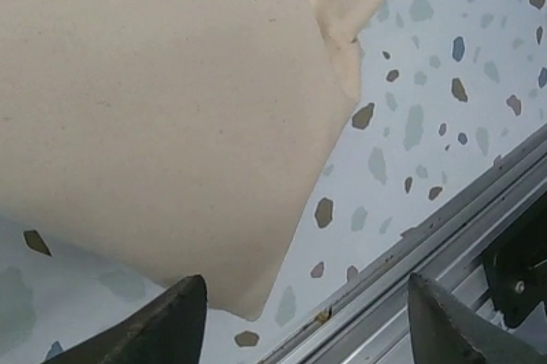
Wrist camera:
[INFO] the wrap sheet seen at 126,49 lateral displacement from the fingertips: 0.05 metres left
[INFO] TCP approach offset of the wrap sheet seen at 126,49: 0.05 metres
